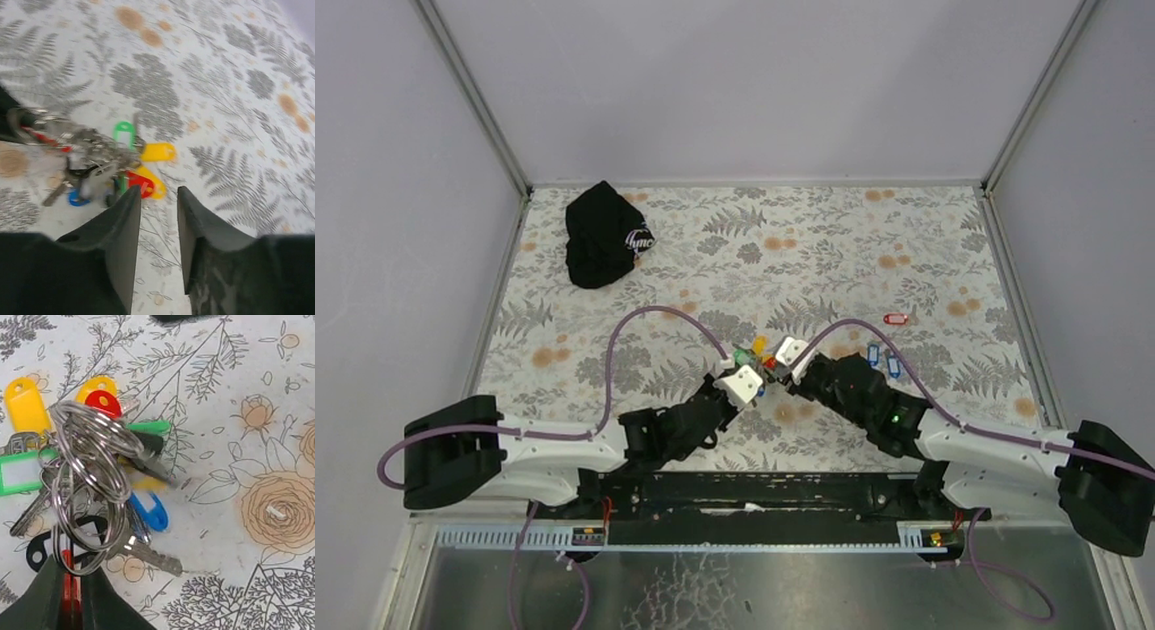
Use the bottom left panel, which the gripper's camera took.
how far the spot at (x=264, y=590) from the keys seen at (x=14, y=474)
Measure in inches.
About 6 inches.

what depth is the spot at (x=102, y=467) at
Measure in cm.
15 centimetres from the camera.

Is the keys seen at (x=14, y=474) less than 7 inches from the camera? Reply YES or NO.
NO.

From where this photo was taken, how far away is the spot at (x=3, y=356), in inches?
11 inches, roughly.

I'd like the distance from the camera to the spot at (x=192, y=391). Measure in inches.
10 inches, roughly.

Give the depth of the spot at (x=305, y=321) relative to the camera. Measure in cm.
It's 26 centimetres away.

